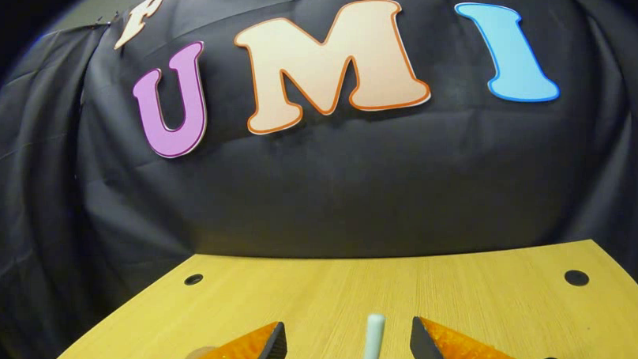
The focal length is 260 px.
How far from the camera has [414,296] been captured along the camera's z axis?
35.7 cm

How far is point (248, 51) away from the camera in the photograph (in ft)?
1.559

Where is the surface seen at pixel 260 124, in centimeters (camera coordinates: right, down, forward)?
(-12.2, -13.3, 51.2)

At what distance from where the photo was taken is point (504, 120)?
0.369 metres

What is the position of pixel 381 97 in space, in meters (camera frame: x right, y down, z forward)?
(0.111, -0.176, 0.439)

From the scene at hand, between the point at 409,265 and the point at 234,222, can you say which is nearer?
the point at 409,265

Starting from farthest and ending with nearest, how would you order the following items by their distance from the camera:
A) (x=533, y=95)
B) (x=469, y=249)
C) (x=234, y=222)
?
(x=234, y=222), (x=469, y=249), (x=533, y=95)

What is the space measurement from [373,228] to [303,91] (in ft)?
1.141

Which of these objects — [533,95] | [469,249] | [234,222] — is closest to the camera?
[533,95]

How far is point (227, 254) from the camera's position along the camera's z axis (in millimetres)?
656

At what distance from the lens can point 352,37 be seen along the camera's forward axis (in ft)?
1.403

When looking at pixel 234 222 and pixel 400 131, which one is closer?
pixel 400 131

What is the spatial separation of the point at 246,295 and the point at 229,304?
4.5 cm

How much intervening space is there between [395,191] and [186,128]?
1.659 feet

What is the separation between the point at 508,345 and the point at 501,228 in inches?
11.58

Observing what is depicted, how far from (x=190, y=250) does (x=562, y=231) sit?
3.335 feet

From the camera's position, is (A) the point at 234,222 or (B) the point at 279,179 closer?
(B) the point at 279,179

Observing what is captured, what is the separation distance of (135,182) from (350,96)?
64.0 cm

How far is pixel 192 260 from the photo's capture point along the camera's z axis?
683 mm

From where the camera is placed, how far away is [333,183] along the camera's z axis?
505 mm

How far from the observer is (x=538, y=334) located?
176 mm

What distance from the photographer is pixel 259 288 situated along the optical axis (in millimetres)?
478

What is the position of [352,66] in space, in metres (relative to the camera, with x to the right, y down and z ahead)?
(0.057, -0.249, 0.442)
